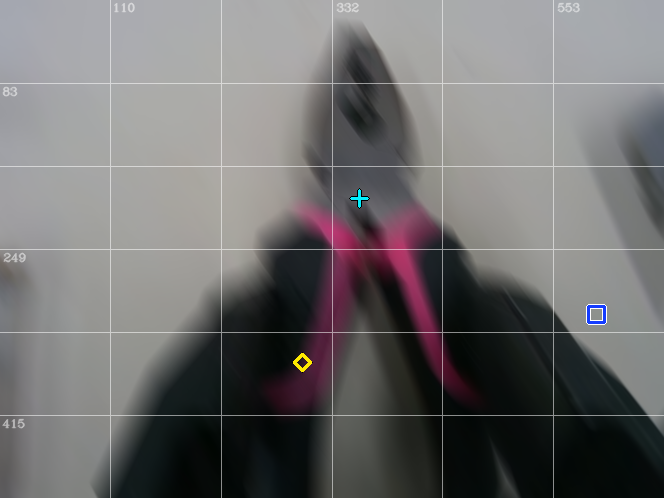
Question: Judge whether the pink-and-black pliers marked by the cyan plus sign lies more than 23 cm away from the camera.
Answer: No.

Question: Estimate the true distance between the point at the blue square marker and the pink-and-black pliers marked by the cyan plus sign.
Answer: 6.9 cm.

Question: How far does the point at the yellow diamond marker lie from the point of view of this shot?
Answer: 8.6 cm.

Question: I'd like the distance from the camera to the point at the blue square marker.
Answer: 10.6 cm.

